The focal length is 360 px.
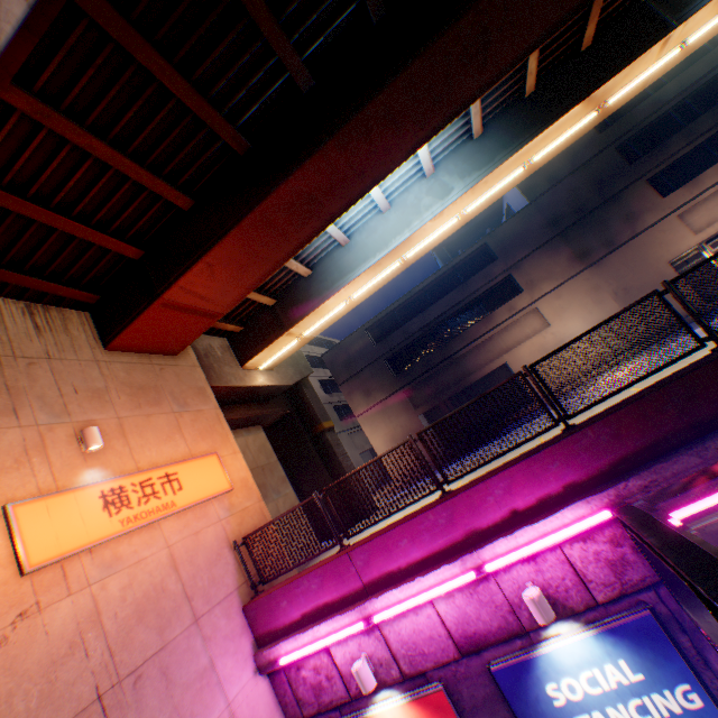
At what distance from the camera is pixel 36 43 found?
4.85 metres

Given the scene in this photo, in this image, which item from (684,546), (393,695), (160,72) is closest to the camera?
(684,546)

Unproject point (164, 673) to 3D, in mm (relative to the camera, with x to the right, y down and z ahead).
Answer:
(-3264, 5276, 6020)

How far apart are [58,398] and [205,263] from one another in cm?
400

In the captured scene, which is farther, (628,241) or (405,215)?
(628,241)

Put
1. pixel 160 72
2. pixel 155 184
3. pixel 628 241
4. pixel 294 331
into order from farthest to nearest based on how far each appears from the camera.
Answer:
pixel 628 241
pixel 294 331
pixel 155 184
pixel 160 72

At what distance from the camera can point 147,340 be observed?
9.31m

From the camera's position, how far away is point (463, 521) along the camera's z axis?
6.32 metres

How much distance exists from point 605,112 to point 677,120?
62.3 ft

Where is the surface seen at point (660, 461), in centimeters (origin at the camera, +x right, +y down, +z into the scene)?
(440, 150, 525)

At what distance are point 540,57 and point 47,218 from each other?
42.0 feet

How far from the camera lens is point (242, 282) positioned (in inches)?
365

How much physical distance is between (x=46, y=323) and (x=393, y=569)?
29.4 feet

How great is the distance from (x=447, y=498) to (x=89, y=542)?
6.24 m

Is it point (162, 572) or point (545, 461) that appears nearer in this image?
point (545, 461)

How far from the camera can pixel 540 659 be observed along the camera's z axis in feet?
18.5

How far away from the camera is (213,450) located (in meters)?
9.78

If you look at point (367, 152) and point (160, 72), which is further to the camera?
point (367, 152)

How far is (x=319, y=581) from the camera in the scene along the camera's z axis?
7.22 metres

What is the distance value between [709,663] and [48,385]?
470 inches

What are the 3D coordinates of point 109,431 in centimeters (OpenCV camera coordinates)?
(-533, 155, 767)

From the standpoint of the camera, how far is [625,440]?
5559mm

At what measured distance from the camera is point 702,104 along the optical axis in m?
22.9
